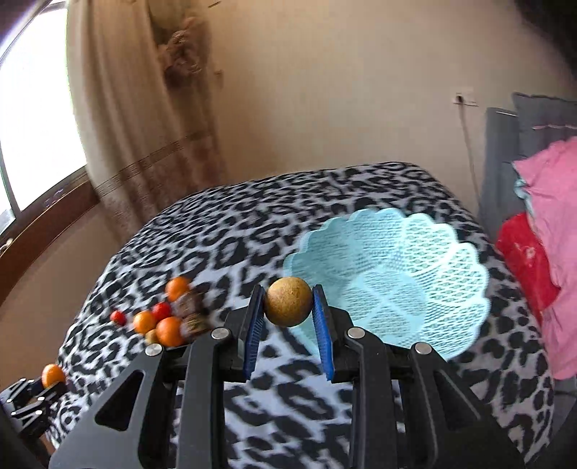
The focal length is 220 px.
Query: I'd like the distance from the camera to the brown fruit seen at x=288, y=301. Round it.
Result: 0.11 m
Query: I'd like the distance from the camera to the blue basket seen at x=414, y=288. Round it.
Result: 0.23 m
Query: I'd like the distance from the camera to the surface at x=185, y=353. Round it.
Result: 0.07 m
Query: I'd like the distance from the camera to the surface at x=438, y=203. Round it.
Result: 0.34 m
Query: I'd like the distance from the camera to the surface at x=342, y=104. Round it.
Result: 1.00 m
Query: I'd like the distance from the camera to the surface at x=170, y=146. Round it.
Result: 0.97 m
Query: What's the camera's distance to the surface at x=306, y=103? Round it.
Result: 1.05 m
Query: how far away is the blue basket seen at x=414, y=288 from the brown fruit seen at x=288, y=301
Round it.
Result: 0.20 m
